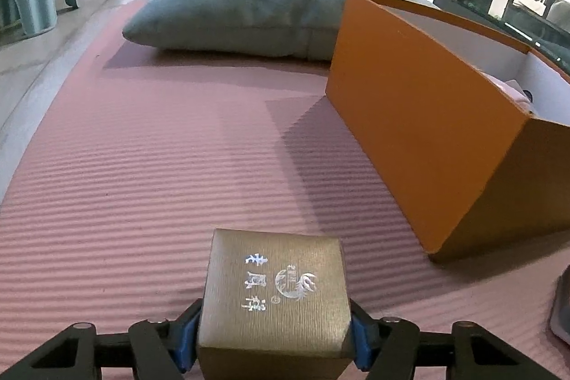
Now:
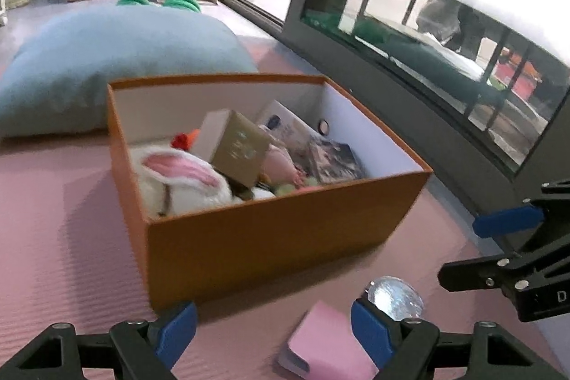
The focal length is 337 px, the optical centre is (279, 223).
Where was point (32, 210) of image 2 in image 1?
[229, 122]
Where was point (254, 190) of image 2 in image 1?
hidden
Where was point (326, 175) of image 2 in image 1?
hidden
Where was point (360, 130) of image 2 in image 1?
[568, 107]
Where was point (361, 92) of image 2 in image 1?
hidden
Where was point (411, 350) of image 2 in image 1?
on the gripper
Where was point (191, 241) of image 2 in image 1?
[536, 165]
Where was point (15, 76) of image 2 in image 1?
out of view
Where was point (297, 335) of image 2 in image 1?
out of view
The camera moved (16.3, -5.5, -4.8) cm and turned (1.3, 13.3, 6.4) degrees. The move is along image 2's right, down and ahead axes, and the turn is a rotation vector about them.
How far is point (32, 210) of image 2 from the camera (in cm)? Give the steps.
Same point in image 1: (229, 122)
Lens distortion: too large to triangulate
Depth by eye ≈ 30.0 cm
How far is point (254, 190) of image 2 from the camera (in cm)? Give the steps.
Same point in image 1: hidden, so can't triangulate
Depth by eye ≈ 31.6 cm
